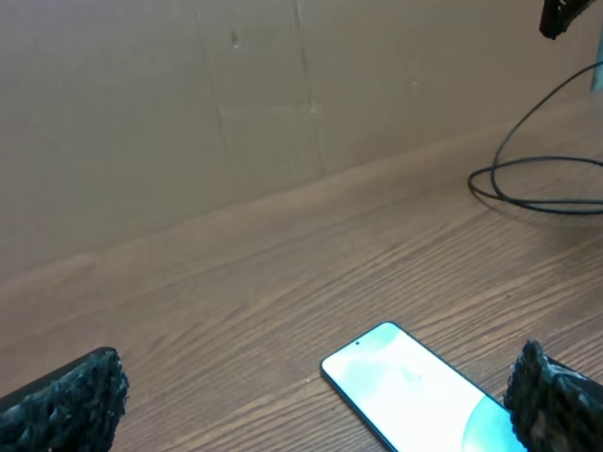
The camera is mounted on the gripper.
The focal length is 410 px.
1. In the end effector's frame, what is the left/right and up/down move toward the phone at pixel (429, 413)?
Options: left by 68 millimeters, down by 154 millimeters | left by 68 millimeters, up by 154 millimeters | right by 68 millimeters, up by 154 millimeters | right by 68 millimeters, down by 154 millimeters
right by 68 millimeters, down by 154 millimeters
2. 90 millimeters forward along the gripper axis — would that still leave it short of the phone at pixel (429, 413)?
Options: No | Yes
Yes
